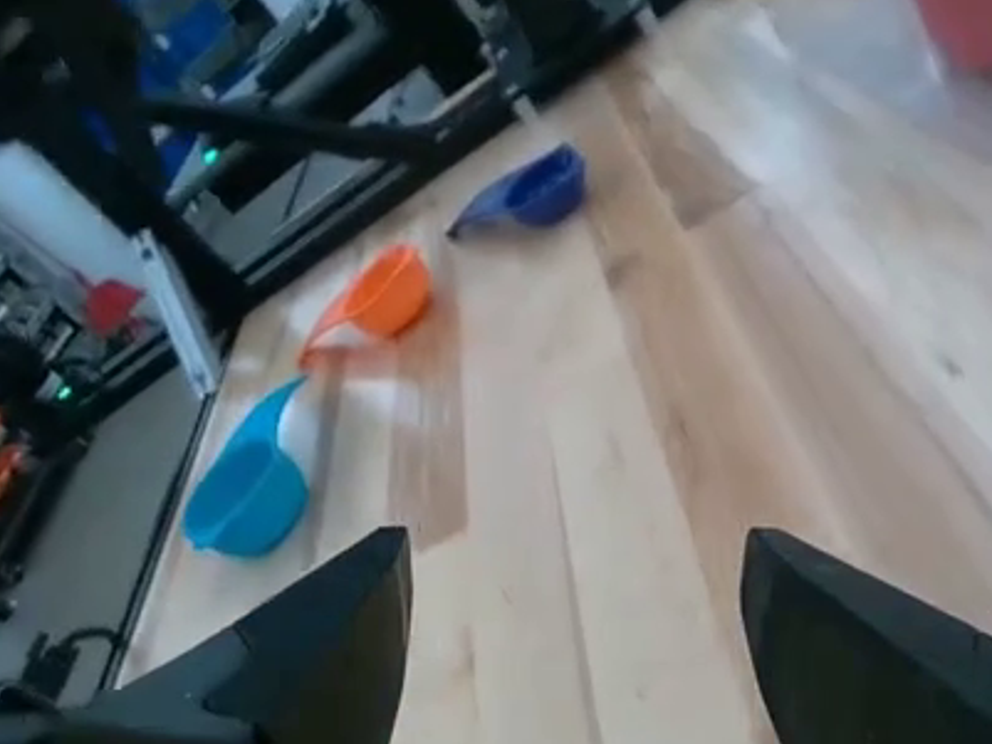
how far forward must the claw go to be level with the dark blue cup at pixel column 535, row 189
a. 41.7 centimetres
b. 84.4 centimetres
a.
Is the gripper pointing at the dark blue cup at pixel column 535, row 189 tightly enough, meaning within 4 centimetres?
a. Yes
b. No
a.
